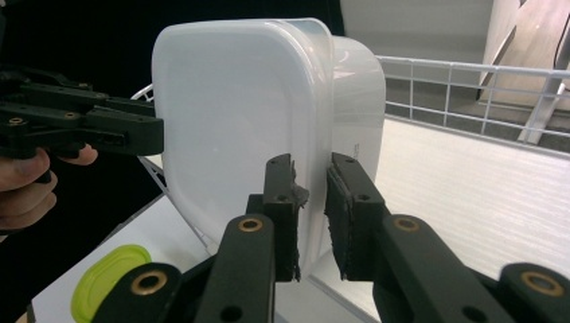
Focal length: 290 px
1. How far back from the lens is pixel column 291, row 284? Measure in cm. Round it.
about 35 cm
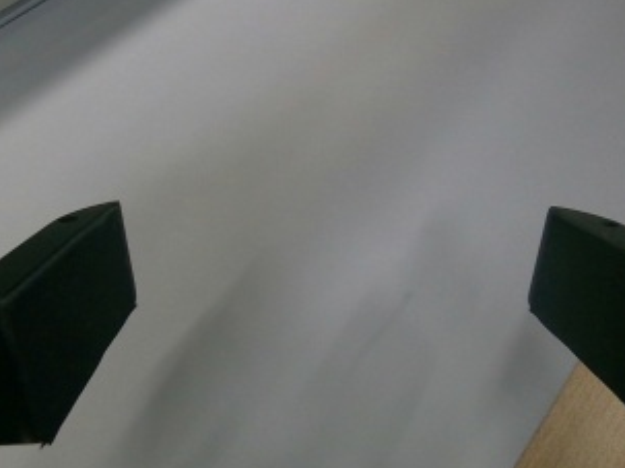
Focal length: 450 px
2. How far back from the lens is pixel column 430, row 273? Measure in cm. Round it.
about 13 cm
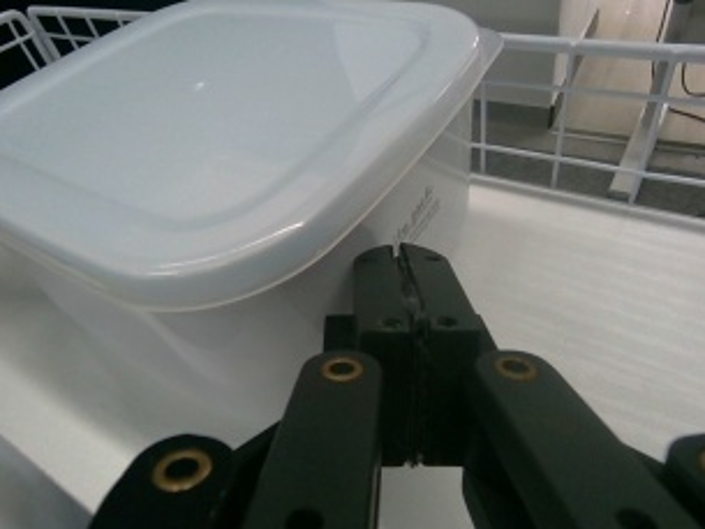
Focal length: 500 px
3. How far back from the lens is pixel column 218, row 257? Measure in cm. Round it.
about 9 cm
